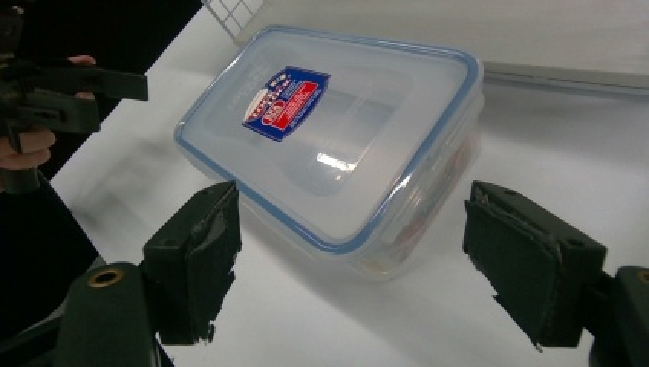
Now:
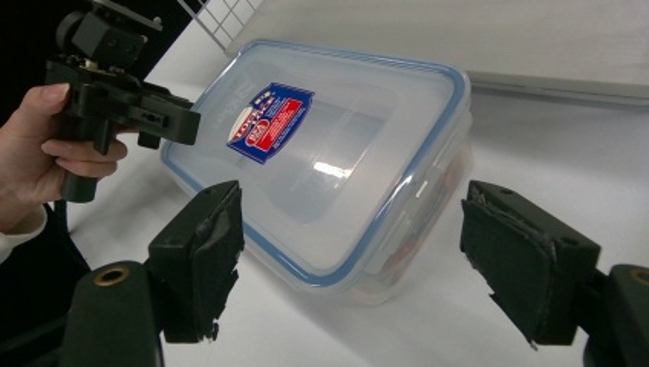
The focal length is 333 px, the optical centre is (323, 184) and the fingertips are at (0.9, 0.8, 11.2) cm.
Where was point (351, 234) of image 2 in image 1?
[366, 207]
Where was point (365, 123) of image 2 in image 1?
[380, 104]
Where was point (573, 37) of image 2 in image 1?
[579, 29]
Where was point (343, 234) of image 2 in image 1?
[358, 207]
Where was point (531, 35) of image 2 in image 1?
[540, 28]
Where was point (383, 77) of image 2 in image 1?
[398, 61]
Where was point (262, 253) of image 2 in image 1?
[277, 224]
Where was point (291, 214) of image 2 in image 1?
[307, 189]
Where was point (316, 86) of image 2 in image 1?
[331, 69]
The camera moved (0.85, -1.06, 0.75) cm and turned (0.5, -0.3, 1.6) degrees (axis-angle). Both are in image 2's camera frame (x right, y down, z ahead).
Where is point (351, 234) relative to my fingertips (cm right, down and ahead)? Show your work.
In image 1: (366, 207)
Lens distortion: small
Without the rotation = (366, 207) rotated by (-0.5, 0.3, -1.6) degrees = (368, 209)
Parallax in y = 209 - 234 = -25 px
Pixels from centre = 209 - 184 = 25 px
Depth = (focal length × move down - pixels from centre × move ahead) / parallax = (333 × (-1.06) - 25 × 0.75) / (-25) = (-352.98 - 18.75) / (-25) = -371.73 / (-25) = 14.9 cm
Right of the camera = (x - centre x) × depth / focal length = (351 - 323) × 14.9 / 333 = 1.3 cm
Down from the camera = (y - centre y) × depth / focal length = (234 - 184) × 14.9 / 333 = 2.2 cm
Offset = (right, down, depth) - fingertips = (1.3, 2.2, 14.9) - (0.9, 0.8, 11.2) = (0.4, 1.4, 3.7) cm
Would closing now pinch that exact spot? no
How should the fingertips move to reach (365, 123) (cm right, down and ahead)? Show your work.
In image 1: (380, 104)
Lens distortion: small
Without the rotation = (380, 104) rotated by (-0.5, 0.3, -1.6) degrees = (379, 105)
Parallax in y = 105 - 123 = -18 px
Pixels from centre = 105 - 184 = -79 px
Depth = (focal length × move down - pixels from centre × move ahead) / parallax = (333 × (-1.06) - (-79) × 0.75) / (-18) = (-352.98 - (-59.25)) / (-18) = -293.73 / (-18) = 16.3 cm
Right of the camera = (x - centre x) × depth / focal length = (365 - 323) × 16.3 / 333 = 2.1 cm
Down from the camera = (y - centre y) × depth / focal length = (123 - 184) × 16.3 / 333 = -3.0 cm
Offset = (right, down, depth) - fingertips = (2.1, -3.0, 16.3) - (0.9, 0.8, 11.2) = (1.2, -3.8, 5.1) cm
Would closing now pinch that exact spot? no
